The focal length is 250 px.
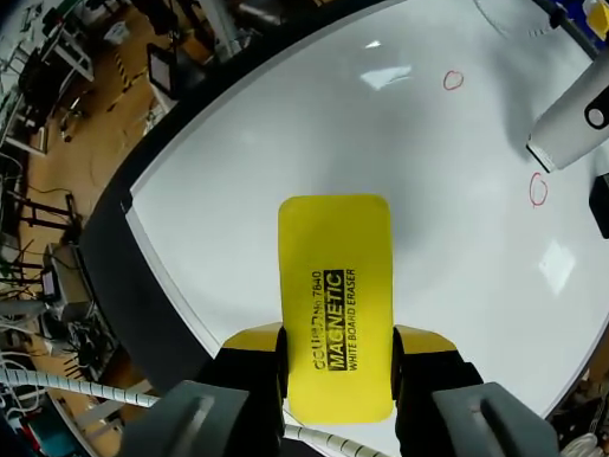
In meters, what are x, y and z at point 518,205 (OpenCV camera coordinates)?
(0.213, -0.022, 0.181)

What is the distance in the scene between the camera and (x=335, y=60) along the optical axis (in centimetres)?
22.5

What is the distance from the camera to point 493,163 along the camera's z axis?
0.622ft

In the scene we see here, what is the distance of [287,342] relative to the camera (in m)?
0.09

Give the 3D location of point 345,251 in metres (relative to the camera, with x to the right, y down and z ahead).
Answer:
(0.016, 0.009, 0.096)

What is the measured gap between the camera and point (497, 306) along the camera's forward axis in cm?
17.6

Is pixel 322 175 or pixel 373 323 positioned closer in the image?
pixel 373 323

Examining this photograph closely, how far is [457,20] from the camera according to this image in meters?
0.21

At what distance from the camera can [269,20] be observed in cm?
79.6

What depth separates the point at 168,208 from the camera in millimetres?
234

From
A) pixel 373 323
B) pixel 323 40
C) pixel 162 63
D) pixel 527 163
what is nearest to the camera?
pixel 373 323

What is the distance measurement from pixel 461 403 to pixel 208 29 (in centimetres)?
166.5

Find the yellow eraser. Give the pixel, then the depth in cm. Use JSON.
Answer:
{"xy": [334, 303], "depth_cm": 9.3}

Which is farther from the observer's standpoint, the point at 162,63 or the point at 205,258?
the point at 162,63

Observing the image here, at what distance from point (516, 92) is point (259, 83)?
313mm

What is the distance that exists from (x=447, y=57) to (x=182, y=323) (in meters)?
0.42

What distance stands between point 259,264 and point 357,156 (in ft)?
0.42

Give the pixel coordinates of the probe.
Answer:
[600, 108]

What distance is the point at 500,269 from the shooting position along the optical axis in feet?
0.59
